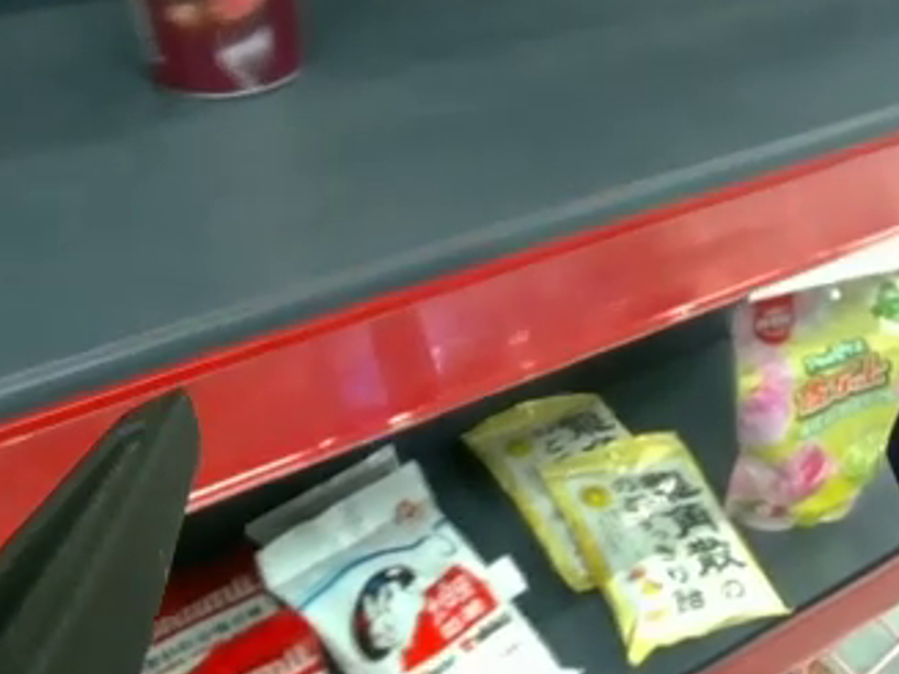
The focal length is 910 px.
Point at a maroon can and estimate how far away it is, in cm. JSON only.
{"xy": [213, 1], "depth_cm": 33.8}
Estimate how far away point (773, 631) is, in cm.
68.1
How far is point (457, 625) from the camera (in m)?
0.631
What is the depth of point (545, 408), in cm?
82.1
